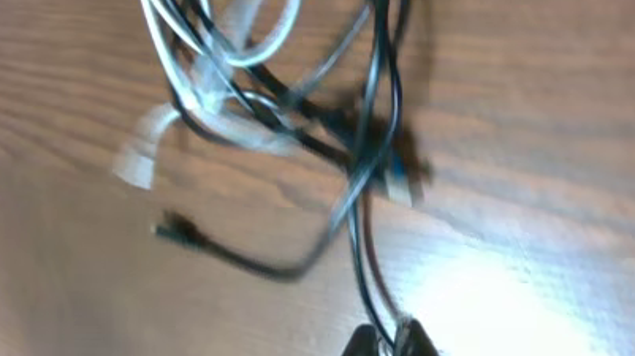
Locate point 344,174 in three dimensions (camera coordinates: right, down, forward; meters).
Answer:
(0.014, -0.002, 0.258)

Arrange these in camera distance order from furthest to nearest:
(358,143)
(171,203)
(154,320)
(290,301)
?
(154,320) → (171,203) → (290,301) → (358,143)

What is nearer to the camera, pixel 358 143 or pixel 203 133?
pixel 358 143

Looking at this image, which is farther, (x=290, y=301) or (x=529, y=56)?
(x=290, y=301)

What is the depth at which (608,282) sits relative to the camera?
0.199m

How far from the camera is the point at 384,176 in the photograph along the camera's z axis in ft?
0.808

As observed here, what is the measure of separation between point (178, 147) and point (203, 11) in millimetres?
80

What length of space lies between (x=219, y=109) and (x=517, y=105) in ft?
0.531

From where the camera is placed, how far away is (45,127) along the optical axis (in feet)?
1.241

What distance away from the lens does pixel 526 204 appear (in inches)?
8.38

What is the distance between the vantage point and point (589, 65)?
193 millimetres

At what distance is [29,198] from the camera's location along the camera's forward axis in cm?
40.0

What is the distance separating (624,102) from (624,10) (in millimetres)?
35

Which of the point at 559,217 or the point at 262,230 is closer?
the point at 559,217

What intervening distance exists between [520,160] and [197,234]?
0.194 meters

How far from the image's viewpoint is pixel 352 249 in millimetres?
261

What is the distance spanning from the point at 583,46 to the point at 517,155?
0.166ft

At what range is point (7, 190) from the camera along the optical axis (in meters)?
0.414

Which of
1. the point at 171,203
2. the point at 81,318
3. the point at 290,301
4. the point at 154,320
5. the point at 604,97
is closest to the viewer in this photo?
the point at 604,97

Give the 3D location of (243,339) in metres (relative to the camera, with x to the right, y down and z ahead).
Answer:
(-0.043, 0.096, 0.311)

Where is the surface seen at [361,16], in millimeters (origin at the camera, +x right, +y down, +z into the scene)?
(21, -76, 241)

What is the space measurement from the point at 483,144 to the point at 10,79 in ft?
1.119

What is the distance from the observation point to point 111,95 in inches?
13.31
